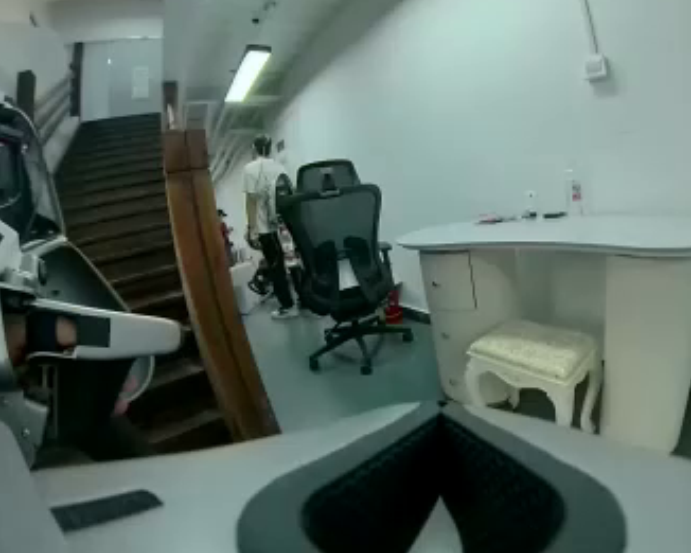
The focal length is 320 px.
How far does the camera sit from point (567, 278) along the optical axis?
113.8cm

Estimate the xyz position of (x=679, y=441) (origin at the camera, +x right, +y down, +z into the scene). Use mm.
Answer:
(1072, 615, 647)

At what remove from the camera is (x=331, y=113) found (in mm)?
2527

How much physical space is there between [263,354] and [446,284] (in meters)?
1.630

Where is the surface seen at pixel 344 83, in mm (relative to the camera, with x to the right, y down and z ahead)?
(-71, -1471, 2262)

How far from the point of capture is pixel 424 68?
5.023 feet

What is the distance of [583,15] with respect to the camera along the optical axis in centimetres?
74.6

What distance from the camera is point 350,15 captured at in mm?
2000

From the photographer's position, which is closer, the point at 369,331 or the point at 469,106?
the point at 469,106

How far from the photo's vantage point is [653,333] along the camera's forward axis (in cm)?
57.9

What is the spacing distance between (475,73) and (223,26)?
2118 mm

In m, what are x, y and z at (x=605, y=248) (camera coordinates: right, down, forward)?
(0.597, -0.058, 0.583)

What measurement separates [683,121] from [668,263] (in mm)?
575

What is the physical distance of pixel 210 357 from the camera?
47.67 inches

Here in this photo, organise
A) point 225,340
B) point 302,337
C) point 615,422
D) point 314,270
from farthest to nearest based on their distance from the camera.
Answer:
1. point 302,337
2. point 314,270
3. point 225,340
4. point 615,422

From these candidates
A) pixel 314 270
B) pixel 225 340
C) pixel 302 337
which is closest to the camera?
pixel 225 340

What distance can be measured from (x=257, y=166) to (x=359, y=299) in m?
1.695

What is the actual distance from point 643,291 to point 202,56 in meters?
3.526

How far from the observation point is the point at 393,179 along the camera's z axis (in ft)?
6.629

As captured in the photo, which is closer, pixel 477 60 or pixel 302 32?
pixel 477 60

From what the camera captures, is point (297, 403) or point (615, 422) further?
point (297, 403)

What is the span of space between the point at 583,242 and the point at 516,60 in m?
0.961

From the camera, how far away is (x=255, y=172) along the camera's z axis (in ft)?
8.924
